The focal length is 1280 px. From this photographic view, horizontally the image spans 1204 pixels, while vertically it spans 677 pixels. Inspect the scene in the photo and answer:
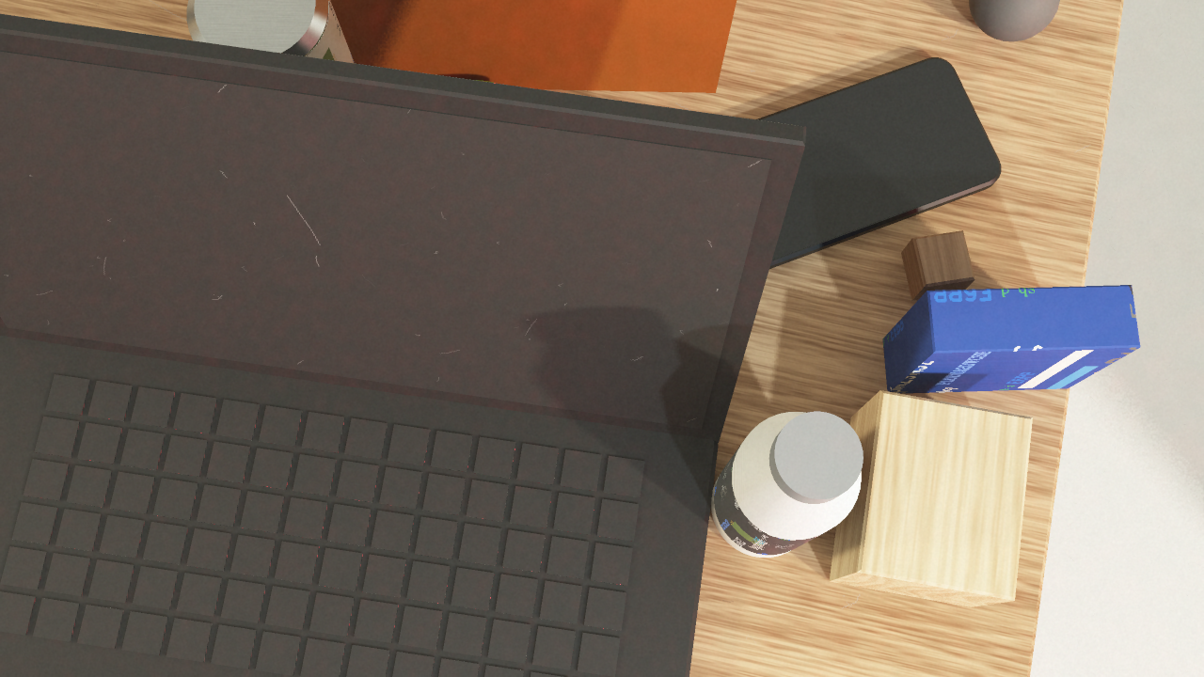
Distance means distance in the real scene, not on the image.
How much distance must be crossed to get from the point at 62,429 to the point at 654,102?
0.307 metres

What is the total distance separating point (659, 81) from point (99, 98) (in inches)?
10.62

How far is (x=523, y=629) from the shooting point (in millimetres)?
538

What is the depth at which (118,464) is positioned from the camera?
1.819 ft

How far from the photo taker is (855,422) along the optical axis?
1.840 ft

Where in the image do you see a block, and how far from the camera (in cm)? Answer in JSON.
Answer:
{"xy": [937, 263], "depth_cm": 56.9}

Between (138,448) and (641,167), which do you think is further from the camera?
(138,448)

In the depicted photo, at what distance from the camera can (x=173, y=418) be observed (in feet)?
1.836

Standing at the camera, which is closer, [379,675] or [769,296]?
[379,675]

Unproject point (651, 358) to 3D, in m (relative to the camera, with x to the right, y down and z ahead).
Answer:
(0.020, 0.008, 0.509)

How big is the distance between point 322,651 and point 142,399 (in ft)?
0.449

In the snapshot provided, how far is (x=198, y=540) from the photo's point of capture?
54.6 cm

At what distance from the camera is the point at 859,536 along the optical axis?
0.507 meters

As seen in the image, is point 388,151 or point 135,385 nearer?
point 388,151

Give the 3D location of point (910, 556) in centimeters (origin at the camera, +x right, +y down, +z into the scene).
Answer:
(12.1, 8.5, 50.0)

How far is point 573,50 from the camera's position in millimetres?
573

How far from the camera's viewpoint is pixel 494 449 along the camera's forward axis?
1.827ft

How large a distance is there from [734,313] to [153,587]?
273 mm

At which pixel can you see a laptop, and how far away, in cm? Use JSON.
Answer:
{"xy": [359, 363], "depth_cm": 54.4}
